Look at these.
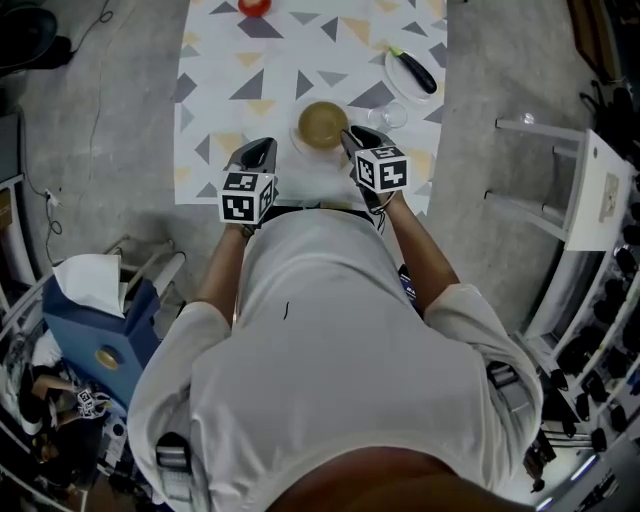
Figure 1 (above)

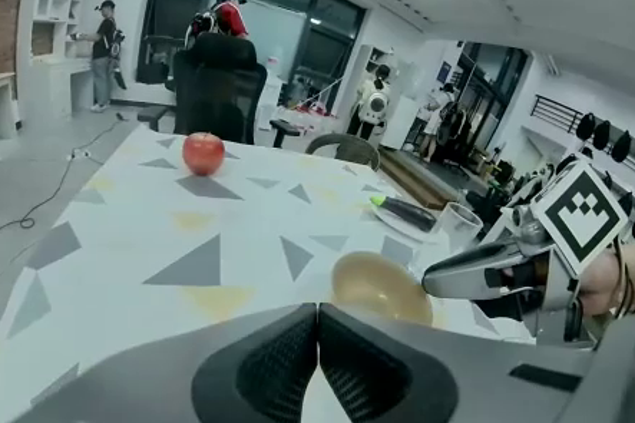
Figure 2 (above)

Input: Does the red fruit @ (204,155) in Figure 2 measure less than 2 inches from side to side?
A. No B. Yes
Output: A.
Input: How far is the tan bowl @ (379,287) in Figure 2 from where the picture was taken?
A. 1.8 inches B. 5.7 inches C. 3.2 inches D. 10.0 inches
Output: D.
